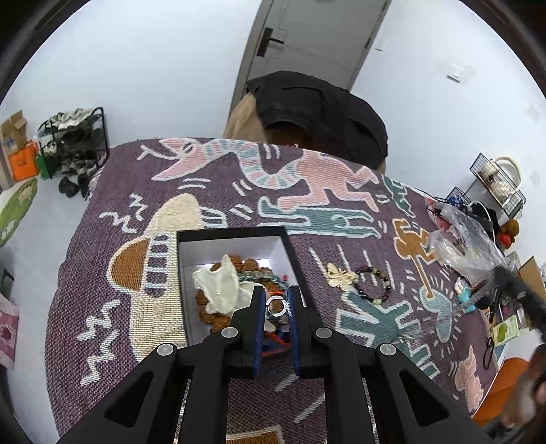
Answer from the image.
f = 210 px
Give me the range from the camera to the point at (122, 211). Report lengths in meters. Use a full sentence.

Along the camera's viewing axis, the point at (122, 211) is 0.222 meters out.

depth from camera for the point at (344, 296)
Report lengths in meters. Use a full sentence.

Looking through the camera, the point at (344, 296) is about 0.244 meters away.

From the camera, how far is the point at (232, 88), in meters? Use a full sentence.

The camera is separated from the point at (232, 88) by 1.198 meters.

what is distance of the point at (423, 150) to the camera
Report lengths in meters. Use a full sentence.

From the lens, the point at (423, 150) is about 0.846 meters away.

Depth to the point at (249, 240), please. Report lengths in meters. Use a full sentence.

The camera sees the point at (249, 240) at a depth of 0.203 meters.

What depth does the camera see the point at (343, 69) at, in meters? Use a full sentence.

Seen from the camera, the point at (343, 69) lies at a depth of 1.177 meters.

